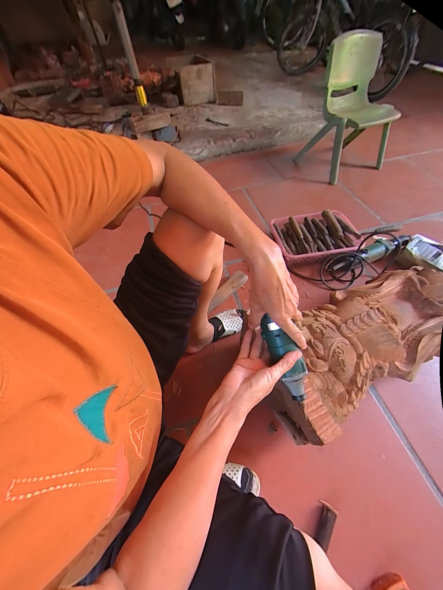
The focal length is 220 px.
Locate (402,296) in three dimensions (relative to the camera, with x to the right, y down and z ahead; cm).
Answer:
(51.7, 0.6, 62.7)

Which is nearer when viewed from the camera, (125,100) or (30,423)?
(30,423)

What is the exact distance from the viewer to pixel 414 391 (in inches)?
23.92

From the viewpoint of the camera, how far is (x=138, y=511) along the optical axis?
292 mm

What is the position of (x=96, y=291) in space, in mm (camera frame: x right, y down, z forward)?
(-148, -3, 262)

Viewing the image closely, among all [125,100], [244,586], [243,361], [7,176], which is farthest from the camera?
[125,100]

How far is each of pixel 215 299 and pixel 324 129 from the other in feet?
3.413

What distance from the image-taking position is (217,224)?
0.314 metres

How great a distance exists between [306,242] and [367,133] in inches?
32.82

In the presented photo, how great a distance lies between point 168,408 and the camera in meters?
0.604

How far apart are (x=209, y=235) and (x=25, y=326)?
249 millimetres

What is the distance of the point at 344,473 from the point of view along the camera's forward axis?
0.516 metres

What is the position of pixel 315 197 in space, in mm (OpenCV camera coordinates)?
(502, -517, 1177)

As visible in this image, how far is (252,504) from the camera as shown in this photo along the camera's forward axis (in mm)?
259

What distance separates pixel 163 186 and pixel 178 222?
0.053 m

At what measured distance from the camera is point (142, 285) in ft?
1.212

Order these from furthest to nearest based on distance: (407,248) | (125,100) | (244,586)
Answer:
(125,100), (407,248), (244,586)

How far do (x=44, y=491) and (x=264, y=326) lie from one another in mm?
306

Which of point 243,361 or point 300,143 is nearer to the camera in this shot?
point 243,361

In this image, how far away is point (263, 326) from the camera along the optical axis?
1.223 feet

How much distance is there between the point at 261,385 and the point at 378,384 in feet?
1.656

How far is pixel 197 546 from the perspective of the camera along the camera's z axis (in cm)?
22.9

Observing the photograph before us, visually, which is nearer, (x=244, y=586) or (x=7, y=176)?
(x=7, y=176)
